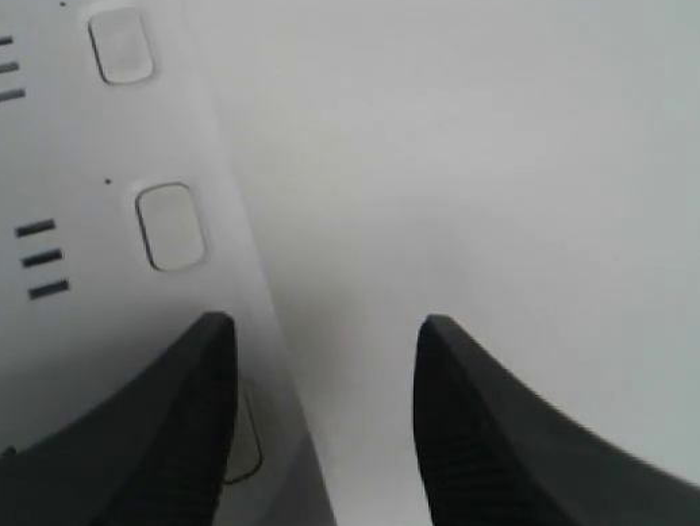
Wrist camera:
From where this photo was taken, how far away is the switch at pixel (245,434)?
0.133 m.
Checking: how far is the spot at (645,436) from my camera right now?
0.173 m.
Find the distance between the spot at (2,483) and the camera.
0.064 m.
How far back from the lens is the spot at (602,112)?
0.190 m.
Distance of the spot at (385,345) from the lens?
0.167 m.
